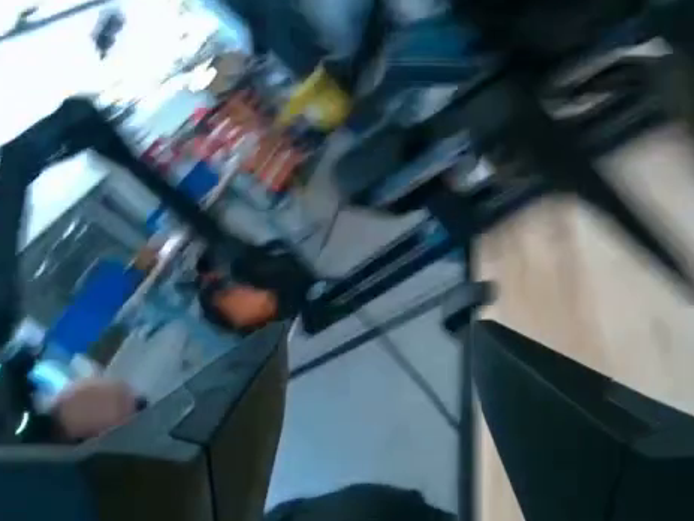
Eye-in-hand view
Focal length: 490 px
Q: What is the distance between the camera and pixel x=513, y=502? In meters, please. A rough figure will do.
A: Estimated at 0.28m.
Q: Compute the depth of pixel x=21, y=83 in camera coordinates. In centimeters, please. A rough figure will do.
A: It's roughly 201cm from the lens.
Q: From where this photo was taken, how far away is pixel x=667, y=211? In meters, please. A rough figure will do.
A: Maybe 0.33m.
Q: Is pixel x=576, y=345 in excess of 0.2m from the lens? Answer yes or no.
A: Yes.
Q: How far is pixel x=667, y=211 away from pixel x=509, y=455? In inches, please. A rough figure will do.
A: I'd say 12in.
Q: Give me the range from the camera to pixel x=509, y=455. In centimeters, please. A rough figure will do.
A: Roughly 9cm.
